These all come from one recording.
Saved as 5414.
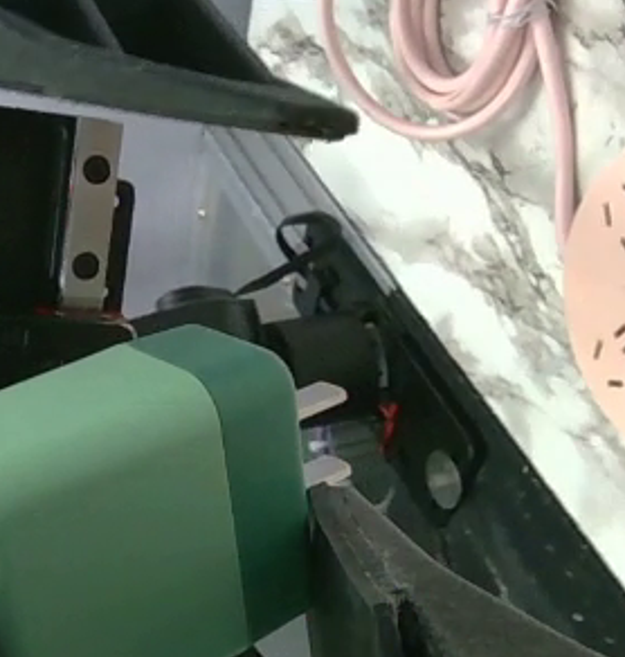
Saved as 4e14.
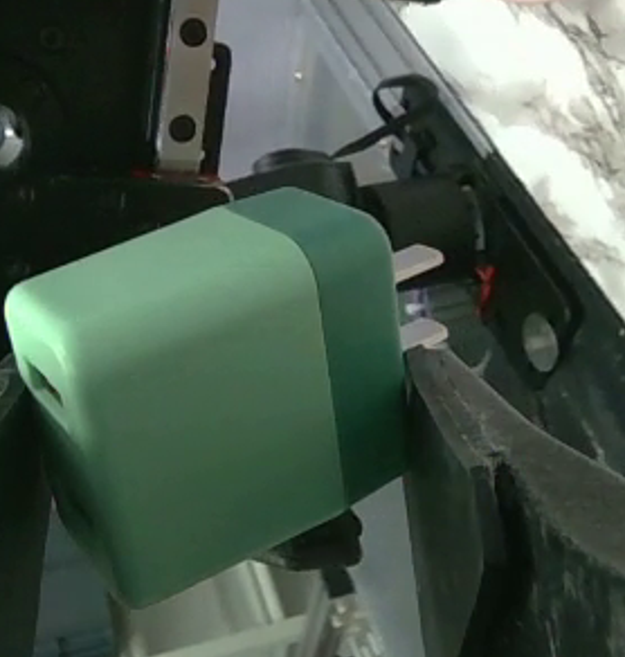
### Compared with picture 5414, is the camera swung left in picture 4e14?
Yes

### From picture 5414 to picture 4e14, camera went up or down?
Down

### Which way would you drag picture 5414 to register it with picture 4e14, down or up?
Up

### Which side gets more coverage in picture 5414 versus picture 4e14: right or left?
Right

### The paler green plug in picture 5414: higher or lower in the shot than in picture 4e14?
Lower

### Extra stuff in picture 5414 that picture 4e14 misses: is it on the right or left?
Right

